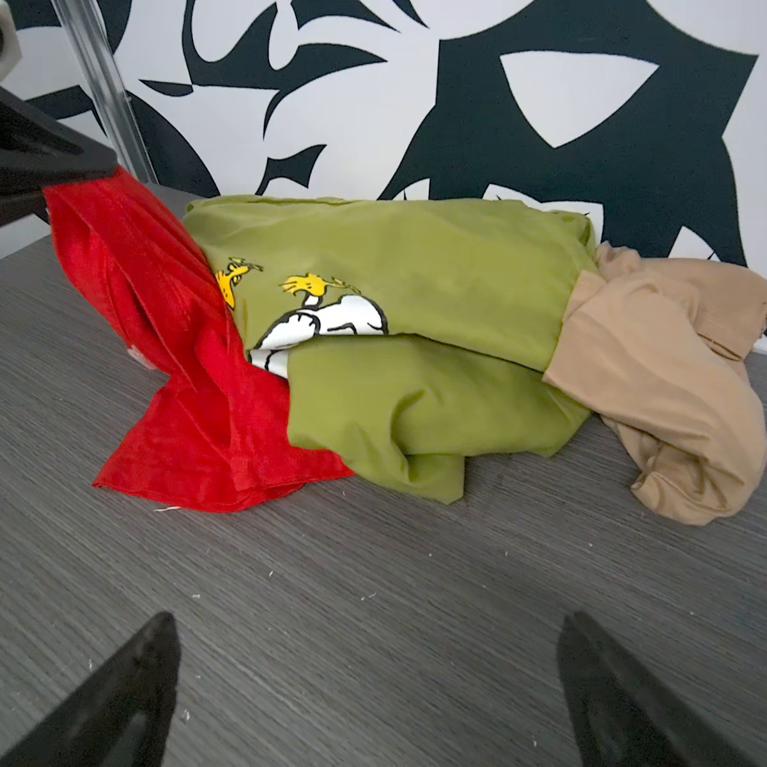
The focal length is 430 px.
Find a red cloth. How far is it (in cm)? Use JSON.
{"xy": [206, 454], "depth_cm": 30.4}
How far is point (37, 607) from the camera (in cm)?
24.7
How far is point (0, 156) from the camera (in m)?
0.202
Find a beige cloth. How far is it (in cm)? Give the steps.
Pixel: (662, 321)
Opposite edges: (549, 365), (760, 402)
Size in pixels = √((760 − 549)² + (402 − 365)²) = 214 px
Real size ≈ 12.7 cm
Distance = focal length × real size ÷ size in pixels = 430 × 12.7 ÷ 214 = 25.5 cm
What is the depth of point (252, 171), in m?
0.572
